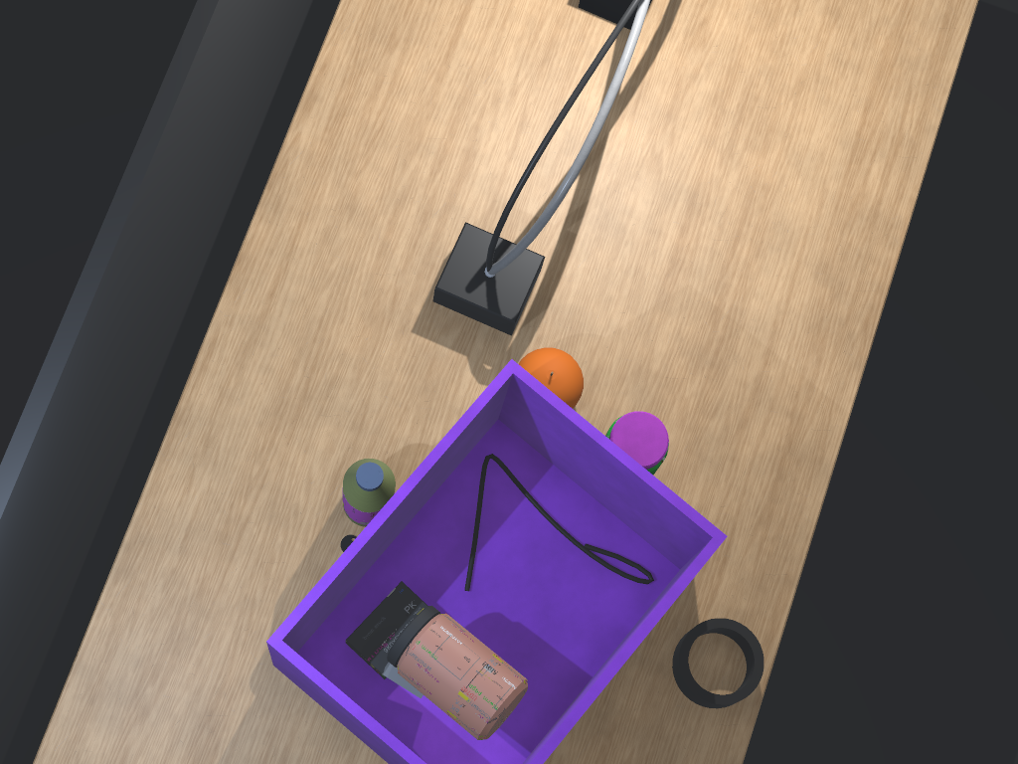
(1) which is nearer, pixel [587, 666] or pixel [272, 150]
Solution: Pixel [587, 666]
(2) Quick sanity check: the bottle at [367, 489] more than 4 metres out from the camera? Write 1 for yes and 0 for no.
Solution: 0
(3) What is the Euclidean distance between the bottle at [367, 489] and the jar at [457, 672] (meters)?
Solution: Roughly 0.22 metres
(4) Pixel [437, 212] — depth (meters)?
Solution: Roughly 2.48 metres
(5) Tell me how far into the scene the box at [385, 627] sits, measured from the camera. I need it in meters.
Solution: Roughly 2.32 metres
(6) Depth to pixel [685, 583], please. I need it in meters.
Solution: Roughly 2.16 metres
